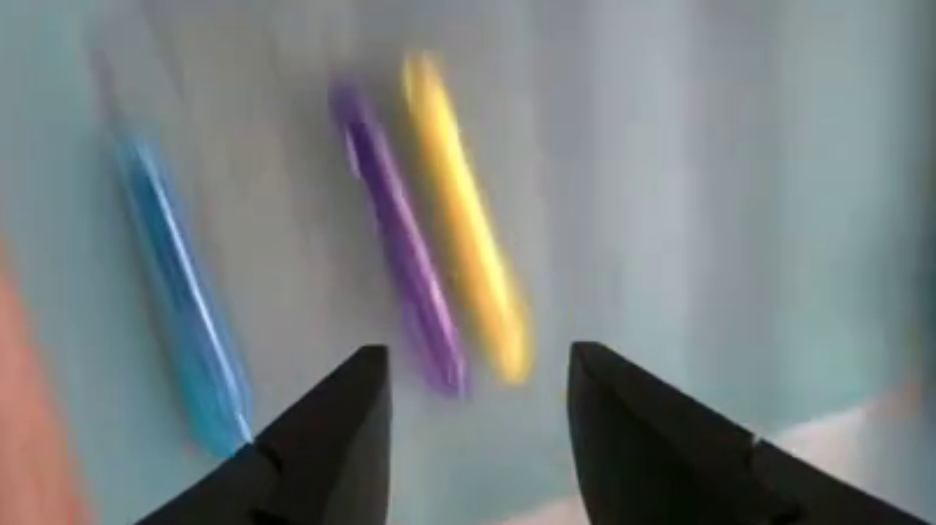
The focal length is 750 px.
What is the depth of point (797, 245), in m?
0.23
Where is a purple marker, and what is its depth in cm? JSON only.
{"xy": [372, 161], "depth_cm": 18.7}
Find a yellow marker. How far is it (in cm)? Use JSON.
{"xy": [491, 291], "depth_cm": 19.8}
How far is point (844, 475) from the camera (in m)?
0.24
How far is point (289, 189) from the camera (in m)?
0.18
